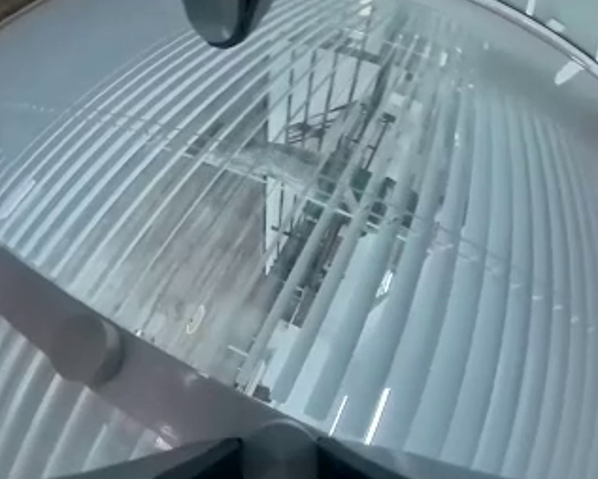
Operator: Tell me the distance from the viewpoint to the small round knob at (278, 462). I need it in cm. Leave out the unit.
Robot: 9.3
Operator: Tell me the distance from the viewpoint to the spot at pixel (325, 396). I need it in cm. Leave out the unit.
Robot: 14.4
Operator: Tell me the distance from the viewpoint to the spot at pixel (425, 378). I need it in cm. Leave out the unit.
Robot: 15.4
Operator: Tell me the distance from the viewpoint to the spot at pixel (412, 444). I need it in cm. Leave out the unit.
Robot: 13.1
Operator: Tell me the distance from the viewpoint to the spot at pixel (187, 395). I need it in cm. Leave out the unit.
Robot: 10.7
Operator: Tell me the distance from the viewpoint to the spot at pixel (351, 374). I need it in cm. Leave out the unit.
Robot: 15.3
